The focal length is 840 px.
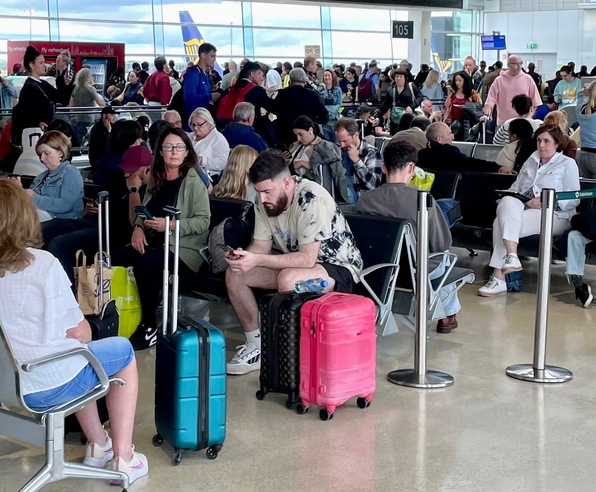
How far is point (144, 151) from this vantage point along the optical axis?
609 cm

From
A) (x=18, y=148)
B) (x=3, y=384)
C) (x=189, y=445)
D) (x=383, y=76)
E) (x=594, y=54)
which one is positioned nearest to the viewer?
(x=3, y=384)

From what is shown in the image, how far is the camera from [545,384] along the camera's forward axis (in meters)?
4.37

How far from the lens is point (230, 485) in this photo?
3.24m

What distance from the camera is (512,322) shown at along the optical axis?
18.1 feet

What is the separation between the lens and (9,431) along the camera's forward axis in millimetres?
2984

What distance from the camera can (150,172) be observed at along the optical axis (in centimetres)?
578

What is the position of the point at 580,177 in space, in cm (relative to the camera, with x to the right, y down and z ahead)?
(271, -66, 807)

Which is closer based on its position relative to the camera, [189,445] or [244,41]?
[189,445]

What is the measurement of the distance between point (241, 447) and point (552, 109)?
11.8 meters

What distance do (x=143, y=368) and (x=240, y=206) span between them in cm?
127

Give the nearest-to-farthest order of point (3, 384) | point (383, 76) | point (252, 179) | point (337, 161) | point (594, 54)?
point (3, 384), point (252, 179), point (337, 161), point (383, 76), point (594, 54)

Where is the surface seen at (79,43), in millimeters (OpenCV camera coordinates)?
(-4542, -4212, 17484)

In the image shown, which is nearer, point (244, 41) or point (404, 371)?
point (404, 371)

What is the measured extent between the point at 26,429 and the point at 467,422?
6.46 ft

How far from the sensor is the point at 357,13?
29.8 metres

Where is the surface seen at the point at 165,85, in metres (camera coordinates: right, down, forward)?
(-2.03, -2.48, 12.95)

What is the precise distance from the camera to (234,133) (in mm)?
7812

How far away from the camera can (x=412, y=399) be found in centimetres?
418

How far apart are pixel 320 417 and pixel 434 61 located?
1245 inches

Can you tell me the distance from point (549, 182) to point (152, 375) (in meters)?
3.38

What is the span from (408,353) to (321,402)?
1.24m

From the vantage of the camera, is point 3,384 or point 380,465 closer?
point 3,384
